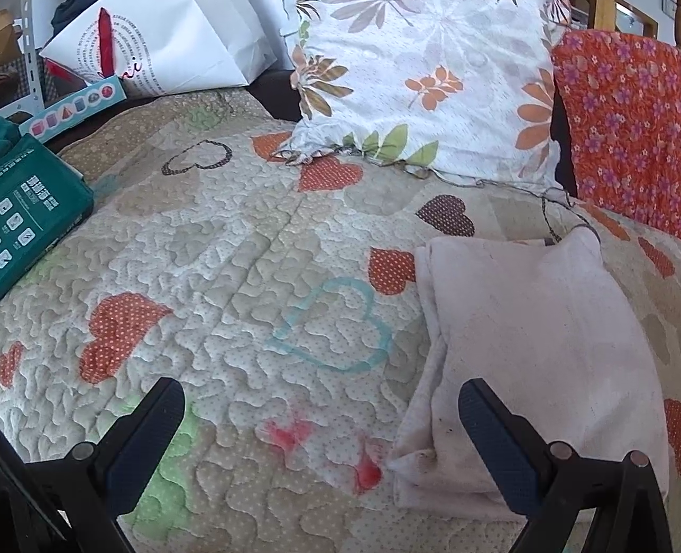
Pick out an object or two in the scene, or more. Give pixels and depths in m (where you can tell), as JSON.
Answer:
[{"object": "floral pillow", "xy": [427, 64], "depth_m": 0.374}, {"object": "folded pale pink garment", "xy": [543, 354], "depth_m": 0.174}, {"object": "orange flowered cloth", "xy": [654, 132]}, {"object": "white paper bag", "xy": [168, 37], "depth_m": 0.410}, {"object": "heart-patterned quilt", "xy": [247, 275], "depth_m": 0.281}]

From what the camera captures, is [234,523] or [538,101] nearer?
[234,523]

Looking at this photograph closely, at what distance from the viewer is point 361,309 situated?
26.6cm

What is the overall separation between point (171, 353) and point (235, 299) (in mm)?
72

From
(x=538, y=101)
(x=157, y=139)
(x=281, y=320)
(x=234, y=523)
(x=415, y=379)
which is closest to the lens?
(x=234, y=523)

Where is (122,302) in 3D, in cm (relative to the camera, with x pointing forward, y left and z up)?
(24.1, 19.2, -2.2)

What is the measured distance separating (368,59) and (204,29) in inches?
12.69

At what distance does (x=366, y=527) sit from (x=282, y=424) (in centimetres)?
8.2

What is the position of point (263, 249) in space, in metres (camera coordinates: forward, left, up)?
(0.305, 0.074, 0.026)

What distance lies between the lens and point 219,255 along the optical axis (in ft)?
0.948

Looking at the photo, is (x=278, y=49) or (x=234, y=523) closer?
(x=234, y=523)

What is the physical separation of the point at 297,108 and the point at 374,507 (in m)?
0.622

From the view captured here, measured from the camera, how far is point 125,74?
414 mm

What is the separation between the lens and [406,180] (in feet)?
1.352

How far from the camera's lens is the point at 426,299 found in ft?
0.847

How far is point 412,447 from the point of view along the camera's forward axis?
0.504 feet

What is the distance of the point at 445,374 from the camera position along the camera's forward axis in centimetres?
17.3

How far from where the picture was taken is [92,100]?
1.245ft
